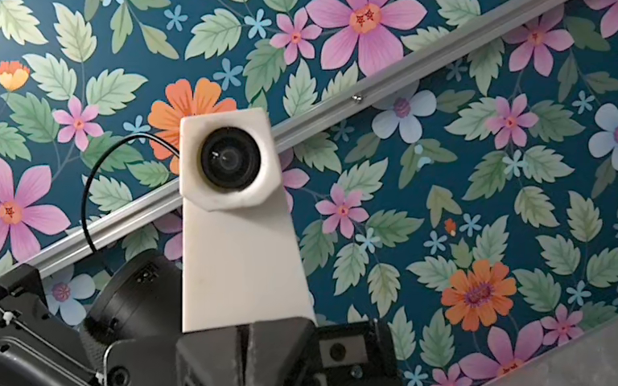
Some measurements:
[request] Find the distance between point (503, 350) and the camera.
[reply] About 79.8 cm
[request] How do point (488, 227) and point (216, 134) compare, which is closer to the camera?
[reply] Point (216, 134)
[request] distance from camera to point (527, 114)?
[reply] About 75.0 cm
